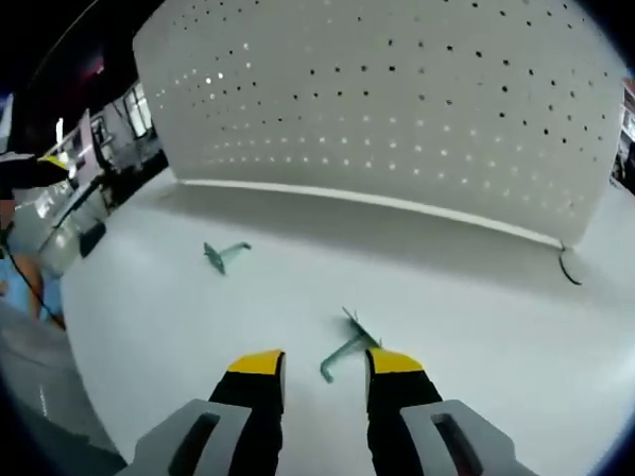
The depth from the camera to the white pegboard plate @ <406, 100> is 16 centimetres.
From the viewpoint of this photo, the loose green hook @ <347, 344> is 14 centimetres away.
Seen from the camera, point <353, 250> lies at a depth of 21 centimetres.
